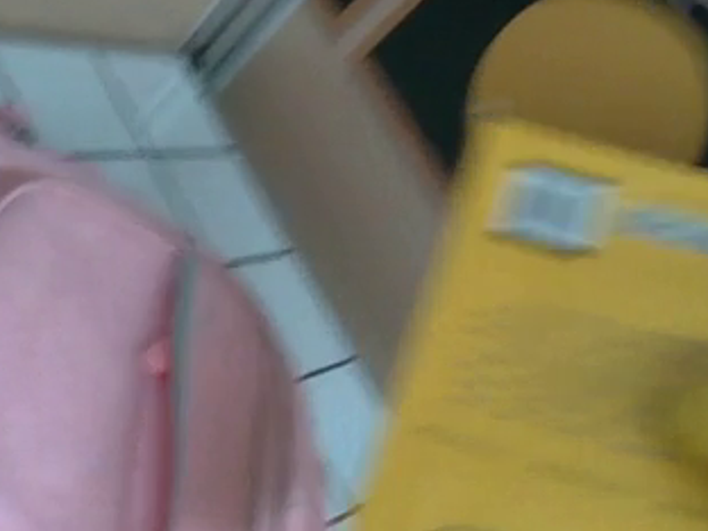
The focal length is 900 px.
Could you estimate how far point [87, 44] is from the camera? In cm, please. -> About 69.1 centimeters.
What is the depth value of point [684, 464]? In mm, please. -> About 292 millimeters.
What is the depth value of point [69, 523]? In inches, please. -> About 12.4 inches.
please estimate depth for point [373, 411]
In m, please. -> About 0.690 meters.
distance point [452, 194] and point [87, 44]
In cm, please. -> About 31.0 centimeters.
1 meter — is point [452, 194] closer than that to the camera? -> Yes.
